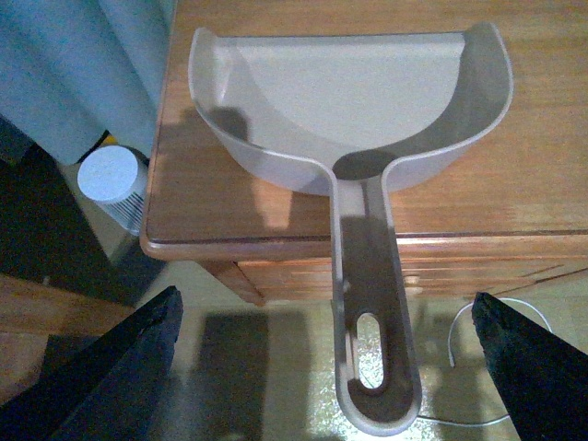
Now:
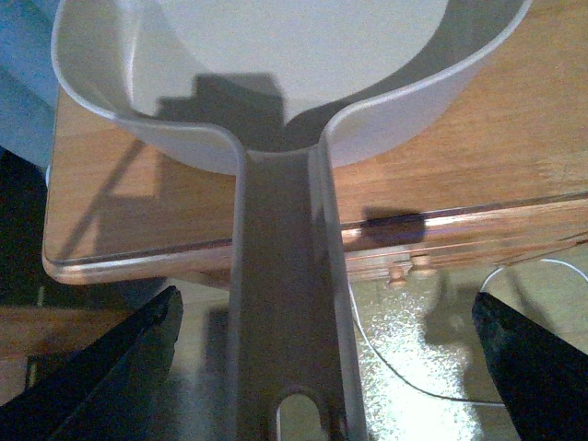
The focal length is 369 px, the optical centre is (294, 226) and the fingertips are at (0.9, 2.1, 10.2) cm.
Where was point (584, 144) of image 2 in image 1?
[537, 199]
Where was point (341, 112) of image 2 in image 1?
[394, 161]
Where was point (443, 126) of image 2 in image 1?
[446, 175]
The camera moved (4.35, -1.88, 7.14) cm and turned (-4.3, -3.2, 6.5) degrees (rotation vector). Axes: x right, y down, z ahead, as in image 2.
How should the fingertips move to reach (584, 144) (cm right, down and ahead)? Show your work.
Match in image 1: (537, 199)
Lens distortion: small, but the parallax is too slight for a reliable depth
Depth: about 17.7 cm
Right of the camera: about 14.1 cm
Down from the camera: about -4.0 cm
From the fingertips = (right, down, depth) - fingertips = (14.1, -4.0, 17.7) - (0.9, 2.1, 10.2) = (13.2, -6.1, 7.5) cm
Is that point where the fingertips would close? no
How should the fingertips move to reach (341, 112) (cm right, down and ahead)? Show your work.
Match in image 1: (394, 161)
Lens distortion: small
Corrected for the turn = (394, 161) rotated by (4.3, 3.2, -6.5) degrees = (408, 118)
Shift in x = 408 - 341 = 67 px
Pixels from centre = 408 - 294 = 114 px
Depth = (focal length * move right - pixels from centre * move ahead) / shift = (369 * 4.35 - 114 * 7.14) / 67 = (1605.15 - 813.96) / 67 = 791.19 / 67 = 11.8 cm
Right of the camera = (x - centre x) * depth / focal length = (341 - 294) * 11.8 / 369 = 1.5 cm
Down from the camera = (y - centre y) * depth / focal length = (112 - 226) * 11.8 / 369 = -3.6 cm
From the fingertips = (right, down, depth) - fingertips = (1.5, -3.6, 11.8) - (0.9, 2.1, 10.2) = (0.6, -5.7, 1.6) cm
Is that point where the fingertips would close? no
